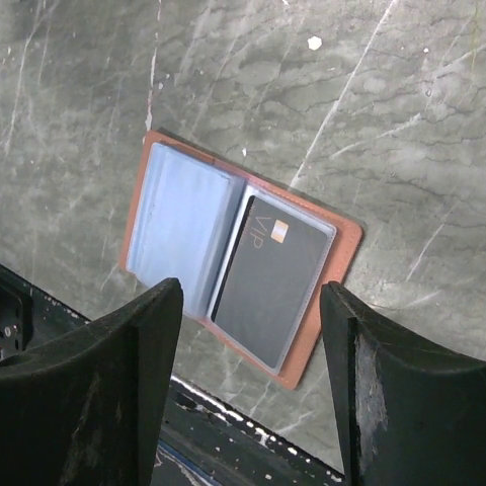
**What depth does the camera see the black credit card near (279, 253) at? Don't use digits.**
Twenty-two centimetres.

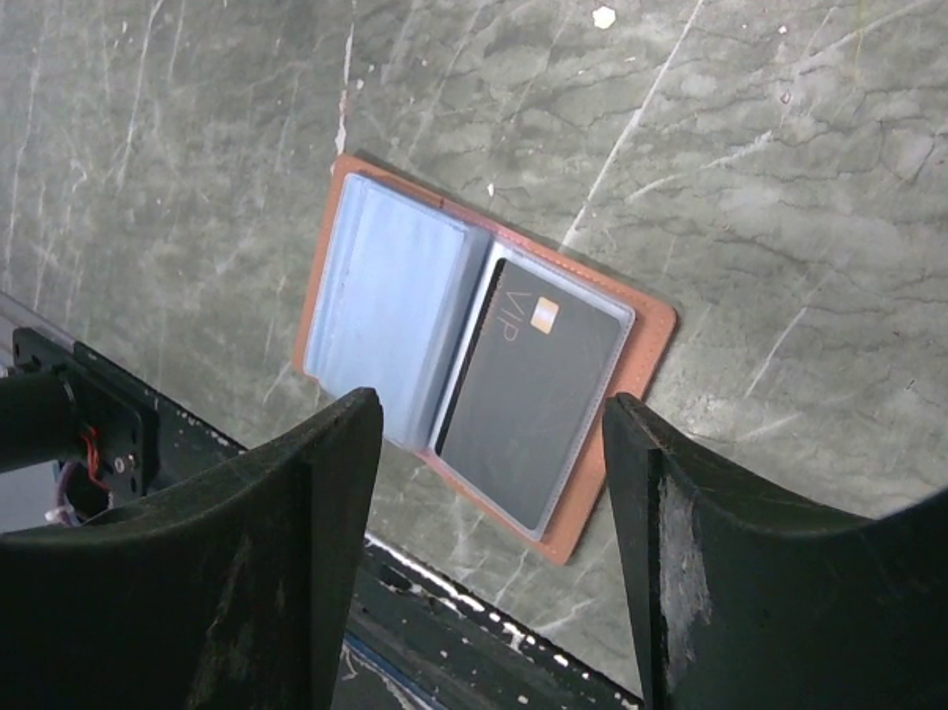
**What depth does the camera see the black credit card near (536, 371) at? Don't use digits.**
Twenty-two centimetres.

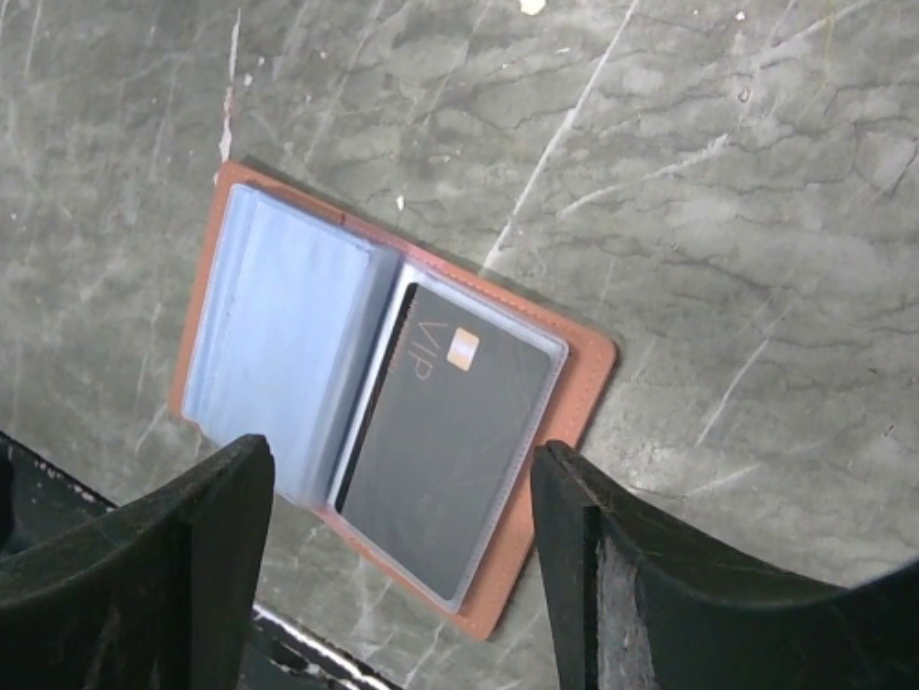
**What depth does the camera see the black credit card near (453, 415) at? Don't use digits.**
Twenty-two centimetres.

